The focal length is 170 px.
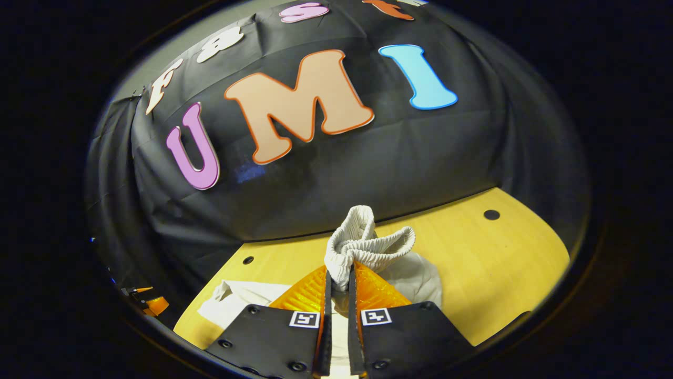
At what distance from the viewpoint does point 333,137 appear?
44.2cm

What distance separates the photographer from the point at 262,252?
603mm

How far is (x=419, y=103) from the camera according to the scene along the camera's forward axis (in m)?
0.38

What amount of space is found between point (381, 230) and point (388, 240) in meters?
0.35

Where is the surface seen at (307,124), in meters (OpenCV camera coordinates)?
(-0.082, -0.218, 0.427)

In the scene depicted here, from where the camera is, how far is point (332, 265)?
0.397 feet

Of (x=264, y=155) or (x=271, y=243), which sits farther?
(x=271, y=243)

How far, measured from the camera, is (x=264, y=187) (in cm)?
52.5

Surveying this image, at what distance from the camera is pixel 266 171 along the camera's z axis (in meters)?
0.50

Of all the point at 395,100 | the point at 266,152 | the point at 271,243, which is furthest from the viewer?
the point at 271,243

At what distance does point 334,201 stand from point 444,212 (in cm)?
35.9

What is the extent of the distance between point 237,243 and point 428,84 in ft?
3.35

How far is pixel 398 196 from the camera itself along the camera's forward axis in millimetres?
491

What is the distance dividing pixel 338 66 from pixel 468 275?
65.8cm

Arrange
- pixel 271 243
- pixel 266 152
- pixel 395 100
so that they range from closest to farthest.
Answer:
pixel 395 100
pixel 266 152
pixel 271 243

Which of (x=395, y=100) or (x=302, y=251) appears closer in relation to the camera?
(x=395, y=100)

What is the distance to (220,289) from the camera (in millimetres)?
327

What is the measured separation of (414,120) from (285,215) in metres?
0.54

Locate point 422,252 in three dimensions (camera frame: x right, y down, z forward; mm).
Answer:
(205, 161, 345)

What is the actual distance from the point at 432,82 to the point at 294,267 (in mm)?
767

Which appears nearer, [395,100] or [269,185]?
[395,100]

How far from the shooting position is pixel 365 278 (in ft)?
0.35

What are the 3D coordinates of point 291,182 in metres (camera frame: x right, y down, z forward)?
(-0.146, -0.038, 0.513)
